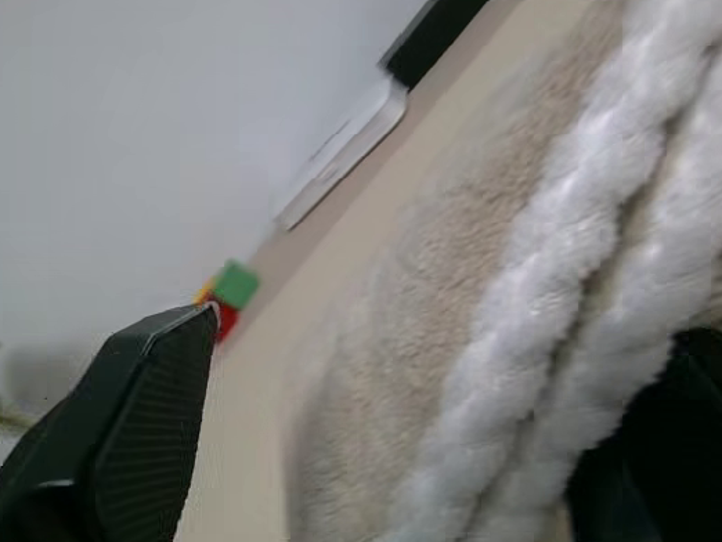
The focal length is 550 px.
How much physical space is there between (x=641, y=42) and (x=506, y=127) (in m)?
0.021

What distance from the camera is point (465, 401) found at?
0.229ft

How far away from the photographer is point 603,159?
0.220 feet

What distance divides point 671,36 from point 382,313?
0.191 feet

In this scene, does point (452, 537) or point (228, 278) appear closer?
point (452, 537)

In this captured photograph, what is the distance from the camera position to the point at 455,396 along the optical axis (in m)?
0.072

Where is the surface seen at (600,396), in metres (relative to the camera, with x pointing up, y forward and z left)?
(-0.016, 0.068, -0.030)

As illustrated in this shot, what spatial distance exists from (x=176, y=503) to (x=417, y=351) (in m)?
0.042

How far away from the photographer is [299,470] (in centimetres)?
10.8

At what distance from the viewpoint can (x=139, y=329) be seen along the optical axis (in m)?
0.076

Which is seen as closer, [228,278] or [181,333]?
[181,333]

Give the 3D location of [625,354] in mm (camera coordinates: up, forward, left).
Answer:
(-10, 66, -32)

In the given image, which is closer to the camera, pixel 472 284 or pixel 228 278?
pixel 472 284

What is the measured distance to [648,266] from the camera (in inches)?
2.56

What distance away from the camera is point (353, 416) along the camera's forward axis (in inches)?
3.79

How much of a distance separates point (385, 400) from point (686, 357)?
0.044m

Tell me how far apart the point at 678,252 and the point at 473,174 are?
0.107 ft

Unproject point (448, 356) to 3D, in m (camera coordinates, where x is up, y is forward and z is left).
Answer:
(-0.012, 0.079, -0.013)

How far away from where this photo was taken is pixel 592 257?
67 mm

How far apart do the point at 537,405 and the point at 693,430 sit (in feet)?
0.065

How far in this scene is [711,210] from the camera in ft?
0.209
